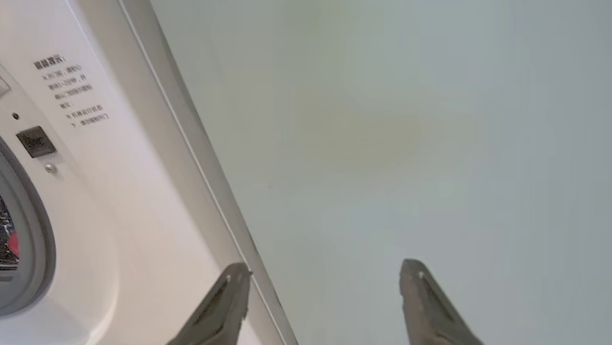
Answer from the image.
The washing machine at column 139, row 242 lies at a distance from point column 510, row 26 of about 32 cm.
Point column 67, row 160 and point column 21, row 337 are 28 cm apart.
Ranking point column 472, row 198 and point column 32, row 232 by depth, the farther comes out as point column 32, row 232.
